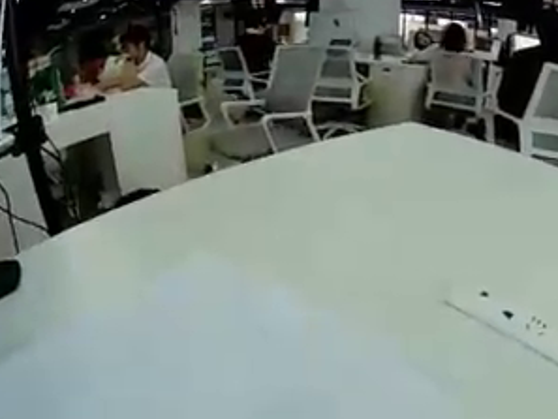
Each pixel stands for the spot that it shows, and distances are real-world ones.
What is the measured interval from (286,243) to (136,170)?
1.772 m

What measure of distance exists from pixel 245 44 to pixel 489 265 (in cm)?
424.7

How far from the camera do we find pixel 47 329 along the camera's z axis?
12.89 inches

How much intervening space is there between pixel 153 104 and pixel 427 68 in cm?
245.9

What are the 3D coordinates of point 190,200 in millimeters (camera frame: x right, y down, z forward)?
(-130, -17, 577)

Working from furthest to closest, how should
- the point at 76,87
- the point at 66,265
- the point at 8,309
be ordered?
the point at 76,87 > the point at 66,265 > the point at 8,309

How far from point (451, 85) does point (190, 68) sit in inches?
86.64

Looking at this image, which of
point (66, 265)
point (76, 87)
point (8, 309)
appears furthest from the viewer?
point (76, 87)

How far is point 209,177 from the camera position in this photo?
0.658 metres

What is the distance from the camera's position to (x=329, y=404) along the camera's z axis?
23.7 centimetres

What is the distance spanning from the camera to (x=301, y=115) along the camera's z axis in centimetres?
203.6

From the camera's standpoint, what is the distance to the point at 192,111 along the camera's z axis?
9.096ft

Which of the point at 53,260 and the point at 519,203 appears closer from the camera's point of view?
the point at 53,260

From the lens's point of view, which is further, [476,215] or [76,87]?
[76,87]

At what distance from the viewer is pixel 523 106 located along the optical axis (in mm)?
1751

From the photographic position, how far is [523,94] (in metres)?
1.751

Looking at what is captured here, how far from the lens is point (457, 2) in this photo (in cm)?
531.9

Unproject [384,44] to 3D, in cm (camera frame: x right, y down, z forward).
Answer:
(101.0, -175.4, 375.4)

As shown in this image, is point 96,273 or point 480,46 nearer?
point 96,273

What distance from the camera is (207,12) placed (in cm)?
541.7

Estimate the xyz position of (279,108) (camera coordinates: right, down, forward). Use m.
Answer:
(-0.010, -0.574, 2.184)

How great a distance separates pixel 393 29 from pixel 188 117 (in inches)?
186.84

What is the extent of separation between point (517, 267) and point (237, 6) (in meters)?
5.174
